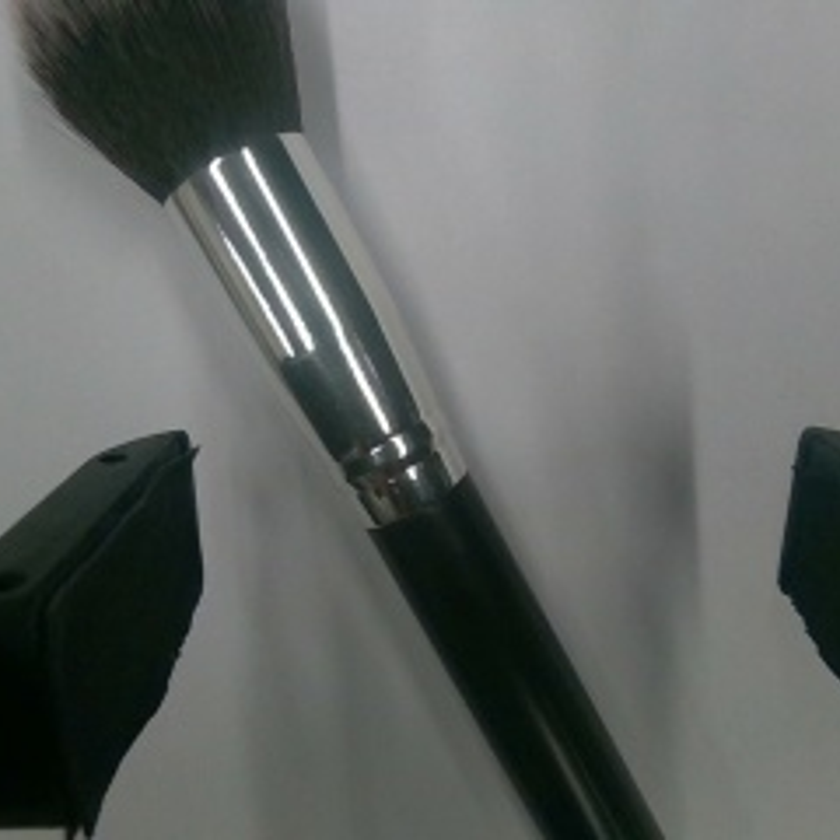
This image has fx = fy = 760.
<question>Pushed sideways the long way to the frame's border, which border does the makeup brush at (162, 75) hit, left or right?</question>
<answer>Right.</answer>
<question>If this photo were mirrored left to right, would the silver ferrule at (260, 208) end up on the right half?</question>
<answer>Yes.</answer>
